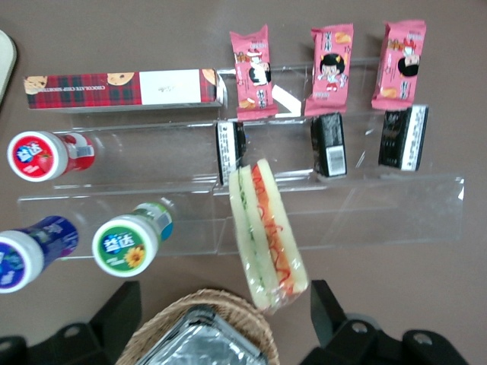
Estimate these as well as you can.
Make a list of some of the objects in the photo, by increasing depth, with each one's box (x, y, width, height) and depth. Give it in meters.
1. wrapped sandwich: [229, 160, 79, 153], 0.256 m
2. white plastic object: [92, 203, 80, 75], 0.260 m
3. white plastic object: [0, 230, 44, 64], 0.268 m
4. white plastic object: [7, 132, 61, 50], 0.316 m
5. small black box: [215, 121, 32, 65], 0.334 m
6. small black box: [311, 113, 36, 64], 0.336 m
7. small black box: [378, 105, 50, 66], 0.337 m
8. red plaid cookie box: [24, 69, 198, 43], 0.358 m
9. pink snack packet: [371, 20, 55, 90], 0.391 m
10. pink snack packet: [304, 24, 50, 92], 0.393 m
11. pink snack packet: [230, 24, 48, 97], 0.401 m
12. silver foil package: [135, 305, 133, 60], 0.445 m
13. wicker basket: [116, 289, 164, 76], 0.491 m

